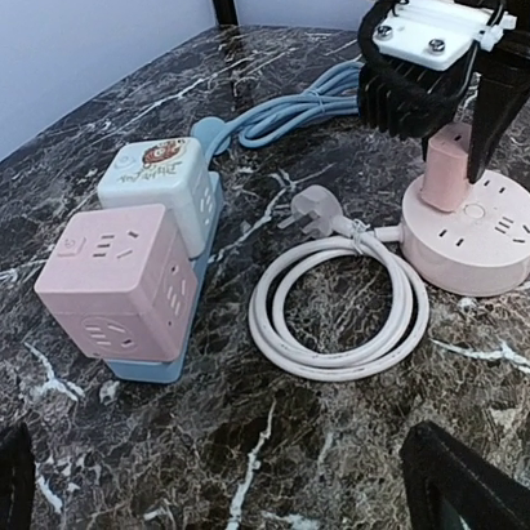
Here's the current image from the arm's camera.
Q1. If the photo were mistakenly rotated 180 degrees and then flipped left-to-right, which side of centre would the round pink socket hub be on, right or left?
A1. right

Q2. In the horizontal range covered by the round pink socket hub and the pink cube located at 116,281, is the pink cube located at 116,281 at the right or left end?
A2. left

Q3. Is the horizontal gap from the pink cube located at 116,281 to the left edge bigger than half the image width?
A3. no

